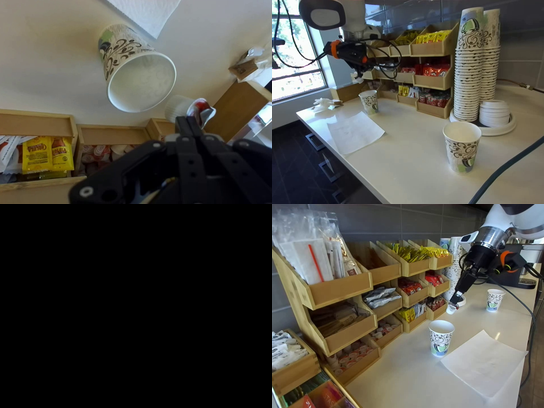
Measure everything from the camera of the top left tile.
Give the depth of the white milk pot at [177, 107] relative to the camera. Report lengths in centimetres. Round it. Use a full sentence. The distance from the camera to the white milk pot at [177, 107] comes out to 18 centimetres.
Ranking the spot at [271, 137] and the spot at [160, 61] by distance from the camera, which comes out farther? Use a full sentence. Depth comparison of the spot at [271, 137] and the spot at [160, 61]: the farther is the spot at [271, 137].
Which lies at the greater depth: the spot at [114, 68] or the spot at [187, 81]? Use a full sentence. Between the spot at [114, 68] and the spot at [187, 81], the more distant from the lens is the spot at [187, 81].
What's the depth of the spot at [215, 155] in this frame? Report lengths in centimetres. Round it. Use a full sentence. From the viewpoint of this photo, the spot at [215, 155] is 10 centimetres away.
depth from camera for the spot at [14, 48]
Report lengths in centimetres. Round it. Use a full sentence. Seen from the camera, the spot at [14, 48] lies at a depth of 29 centimetres.
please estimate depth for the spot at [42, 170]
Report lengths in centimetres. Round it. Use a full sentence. Judging by eye, the spot at [42, 170] is 32 centimetres from the camera.
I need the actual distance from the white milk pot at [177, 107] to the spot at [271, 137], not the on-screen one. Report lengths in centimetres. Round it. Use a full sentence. The distance separating the white milk pot at [177, 107] and the spot at [271, 137] is roughly 312 centimetres.
